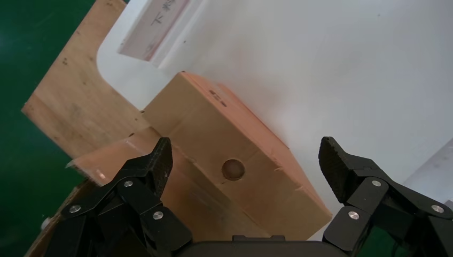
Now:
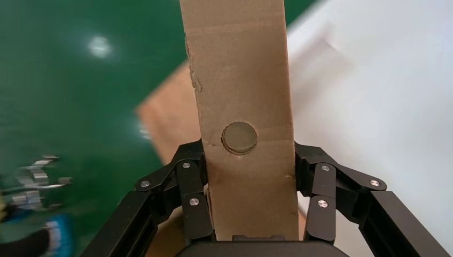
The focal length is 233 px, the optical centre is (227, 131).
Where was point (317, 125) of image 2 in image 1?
[213, 81]
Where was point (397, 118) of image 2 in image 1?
[301, 53]
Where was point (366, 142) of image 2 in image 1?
[273, 90]
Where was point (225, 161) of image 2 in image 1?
moved
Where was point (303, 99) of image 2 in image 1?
[187, 50]
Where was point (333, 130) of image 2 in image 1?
[232, 84]
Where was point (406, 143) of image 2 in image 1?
[315, 81]
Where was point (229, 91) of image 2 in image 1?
moved
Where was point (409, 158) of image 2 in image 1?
[321, 98]
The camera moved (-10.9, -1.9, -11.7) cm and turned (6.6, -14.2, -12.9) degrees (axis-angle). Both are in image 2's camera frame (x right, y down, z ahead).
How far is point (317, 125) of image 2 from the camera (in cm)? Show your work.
In image 1: (213, 81)
Lens distortion: small
Without the rotation = (213, 81) rotated by (-6.6, 14.2, 12.9) degrees = (279, 112)
Disparity in x = 279 - 317 = -38 px
Pixels from centre = 279 - 227 = 52 px
Depth = (focal length * move right - pixels from centre * move ahead) / disparity = (233 * (-10.9) - 52 * (-11.7)) / (-38) = (-2539.7 - (-608.4)) / (-38) = -1931.3 / (-38) = 50.8 cm
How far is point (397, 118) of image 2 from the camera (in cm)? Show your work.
In image 1: (301, 53)
Lens distortion: small
Without the rotation = (301, 53) rotated by (-6.6, 14.2, 12.9) degrees = (383, 101)
Disparity in y = 101 - 118 = -17 px
Pixels from centre = 101 - 131 = -30 px
Depth = (focal length * move down - pixels from centre * move ahead) / disparity = (233 * (-1.9) - (-30) * (-11.7)) / (-17) = (-442.7 - 351) / (-17) = -793.7 / (-17) = 46.7 cm
